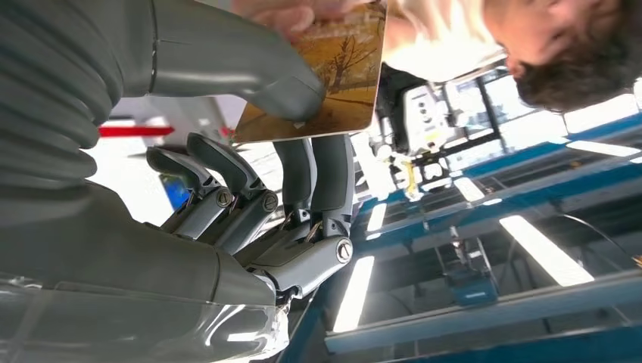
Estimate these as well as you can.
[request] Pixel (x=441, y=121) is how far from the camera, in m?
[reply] I'd say 2.084 m.
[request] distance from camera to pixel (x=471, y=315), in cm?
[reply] Roughly 224.8 cm from the viewpoint.
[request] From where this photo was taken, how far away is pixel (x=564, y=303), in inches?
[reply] Somewhere near 79.7 in.
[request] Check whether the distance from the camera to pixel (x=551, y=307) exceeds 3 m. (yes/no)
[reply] no
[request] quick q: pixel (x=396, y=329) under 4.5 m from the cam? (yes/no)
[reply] yes
